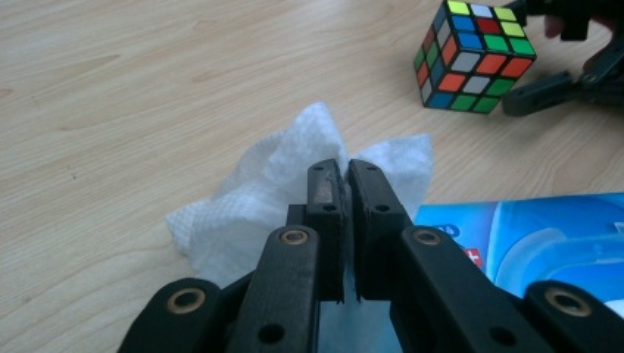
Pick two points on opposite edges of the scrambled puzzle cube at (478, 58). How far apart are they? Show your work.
Actual size ≈ 7.9 cm
Edge pixels: (418, 50), (528, 66)
Size in the image = sqrt((528 - 418)^2 + (66 - 50)^2) = 111 px
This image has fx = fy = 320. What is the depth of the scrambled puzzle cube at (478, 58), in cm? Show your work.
Distance = focal length * actual size / size in the image = 320 * 7.9 / 111 = 22.8 cm
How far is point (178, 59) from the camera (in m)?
0.249
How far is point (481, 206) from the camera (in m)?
0.135
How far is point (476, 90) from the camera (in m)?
0.234
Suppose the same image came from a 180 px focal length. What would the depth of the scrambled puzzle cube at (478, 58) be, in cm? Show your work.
Distance = focal length * actual size / size in the image = 180 * 7.9 / 111 = 12.8 cm
